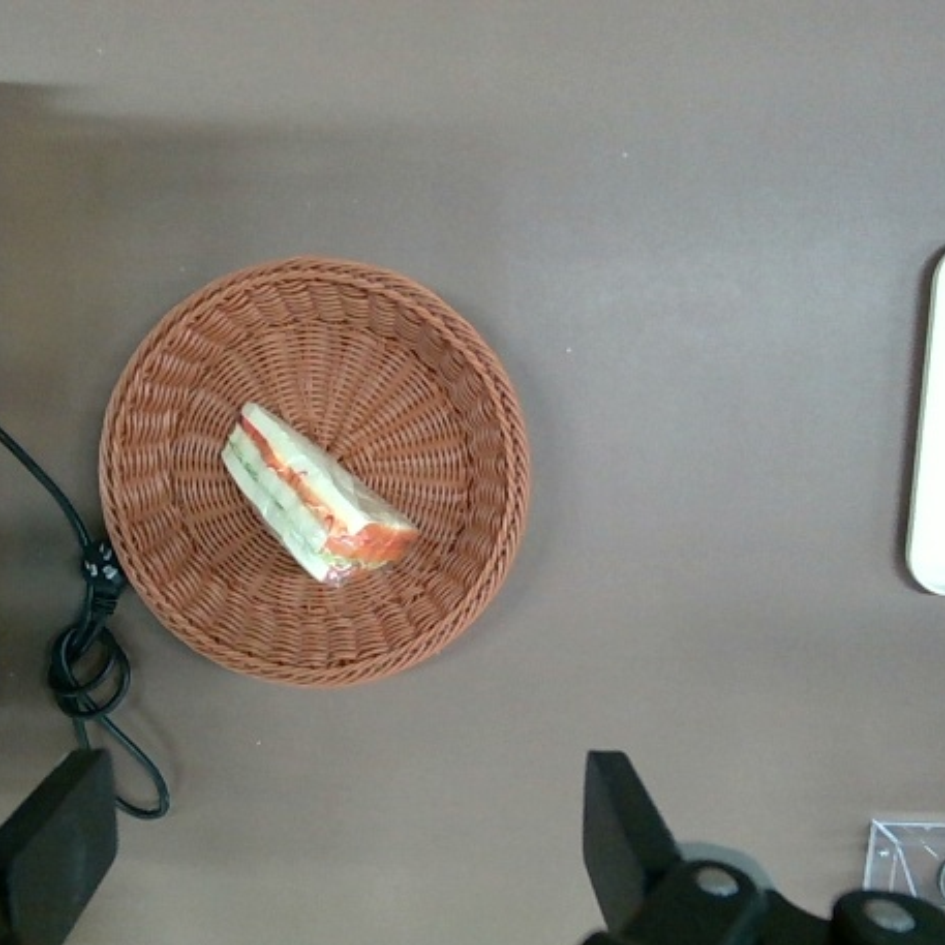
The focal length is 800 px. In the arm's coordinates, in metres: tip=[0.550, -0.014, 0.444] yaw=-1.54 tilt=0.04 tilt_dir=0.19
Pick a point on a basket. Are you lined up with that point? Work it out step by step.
Basket: pixel (348, 350)
Going straight down, the gripper lands at: (398, 514)
Error right in the picture ≈ -0.035 m
Error up in the picture ≈ 0.112 m
Picture right, in the arm's axes = (cos(yaw), sin(yaw)) = (cos(-1.54), sin(-1.54)) = (0.031, -1.000)
Picture up, in the arm's axes = (-sin(yaw), cos(yaw)) = (1.000, 0.031)
Move = error right × picture right + error up × picture up = -0.035 × (0.031, -1.000) + 0.112 × (1.000, 0.031) = (0.111, 0.038) m
Goal = tip + move = (0.550, -0.014) + (0.111, 0.038) = (0.661, 0.024) m
Distance to move = √(0.111² + 0.038²) = 0.117 m
Lined up (within 0.02 m)? 0.117 ≥ 0.02, so no
